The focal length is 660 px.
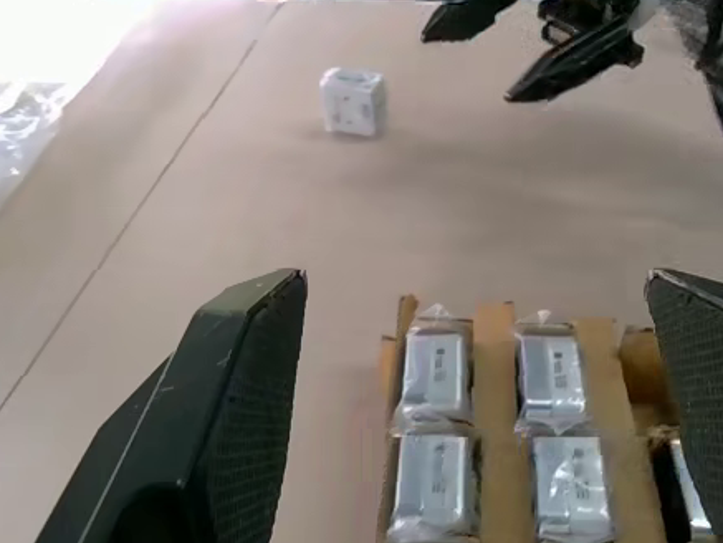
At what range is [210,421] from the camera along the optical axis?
65mm

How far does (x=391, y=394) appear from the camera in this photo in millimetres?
254

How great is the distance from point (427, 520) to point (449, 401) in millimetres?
45

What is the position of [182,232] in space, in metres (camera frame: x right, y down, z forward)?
(-0.101, -0.022, 0.378)

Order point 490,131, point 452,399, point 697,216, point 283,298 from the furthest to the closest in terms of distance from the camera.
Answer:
point 490,131 > point 697,216 > point 452,399 > point 283,298

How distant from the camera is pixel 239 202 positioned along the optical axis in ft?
1.295

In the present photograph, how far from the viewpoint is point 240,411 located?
0.231 ft

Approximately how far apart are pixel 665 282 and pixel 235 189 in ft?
1.102

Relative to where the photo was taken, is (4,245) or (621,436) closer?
(621,436)

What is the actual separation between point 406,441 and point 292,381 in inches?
5.88

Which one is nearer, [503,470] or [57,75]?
[503,470]

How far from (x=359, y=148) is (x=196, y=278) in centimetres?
14.5

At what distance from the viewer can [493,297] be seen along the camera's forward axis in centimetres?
32.4

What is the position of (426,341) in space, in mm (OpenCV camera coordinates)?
(26, 28, 260)

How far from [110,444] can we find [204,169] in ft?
1.230

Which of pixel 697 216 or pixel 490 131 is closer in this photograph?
pixel 697 216

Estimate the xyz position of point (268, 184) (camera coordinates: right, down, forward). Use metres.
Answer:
(-0.057, -0.054, 0.407)

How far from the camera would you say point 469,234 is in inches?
14.16

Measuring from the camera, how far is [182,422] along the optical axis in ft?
0.214

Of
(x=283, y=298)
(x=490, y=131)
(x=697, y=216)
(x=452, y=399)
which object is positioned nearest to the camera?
(x=283, y=298)

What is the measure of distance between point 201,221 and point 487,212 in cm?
16.5

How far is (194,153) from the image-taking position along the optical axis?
0.437m

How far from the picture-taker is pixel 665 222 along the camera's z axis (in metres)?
0.353
